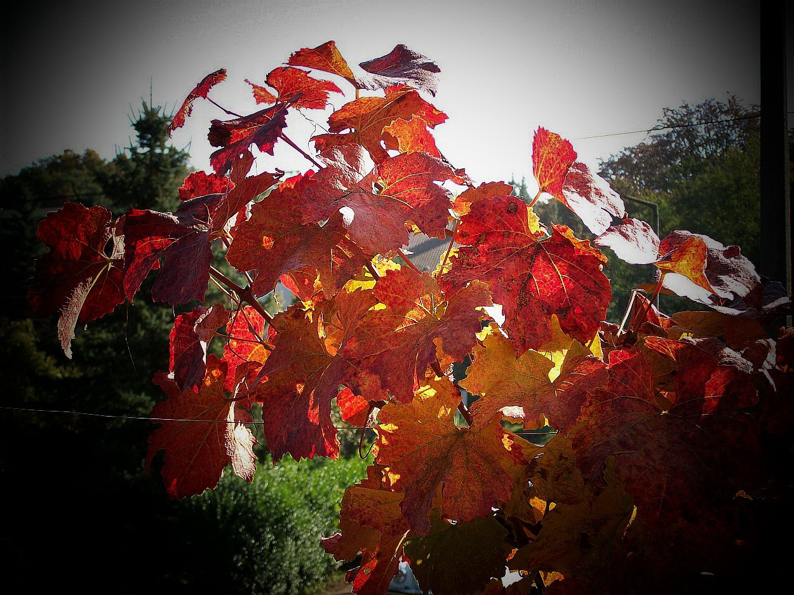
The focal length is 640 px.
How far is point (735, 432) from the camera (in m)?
0.46
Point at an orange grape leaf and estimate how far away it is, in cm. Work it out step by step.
Location: (669, 431)
Edge pixels: (581, 418), (754, 446)
Apparent size = √((754 − 581)² + (446 − 418)²) = 175 px
Physical size ≈ 12.7 cm
Depth = focal length × physical size ÷ apparent size = 640 × 12.7 ÷ 175 = 46.4 cm
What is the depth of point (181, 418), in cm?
55.9
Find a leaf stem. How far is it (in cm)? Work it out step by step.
Location: (241, 293)
Edge pixels: (209, 267), (272, 319)
Apparent size = √((272 − 209)² + (319 − 267)²) = 82 px
Physical size ≈ 6.6 cm
Depth = focal length × physical size ÷ apparent size = 640 × 6.6 ÷ 82 = 51.5 cm
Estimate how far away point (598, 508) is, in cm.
49.8
